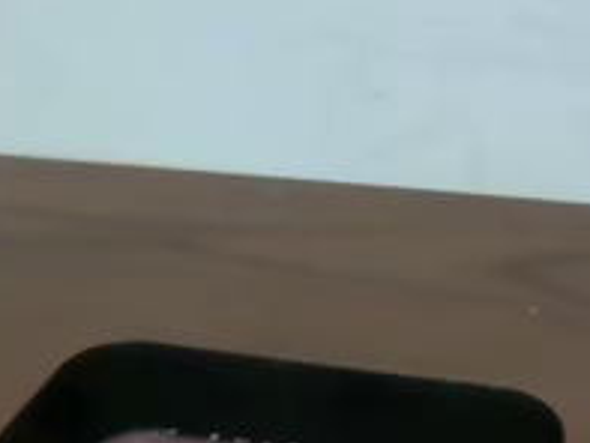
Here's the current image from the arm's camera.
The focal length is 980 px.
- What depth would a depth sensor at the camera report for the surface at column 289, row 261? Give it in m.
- 0.535 m
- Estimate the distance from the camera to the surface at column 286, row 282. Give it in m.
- 0.514 m
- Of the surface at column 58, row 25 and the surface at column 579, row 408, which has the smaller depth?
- the surface at column 579, row 408
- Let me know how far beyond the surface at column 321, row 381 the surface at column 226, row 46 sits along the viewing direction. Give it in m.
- 0.249 m
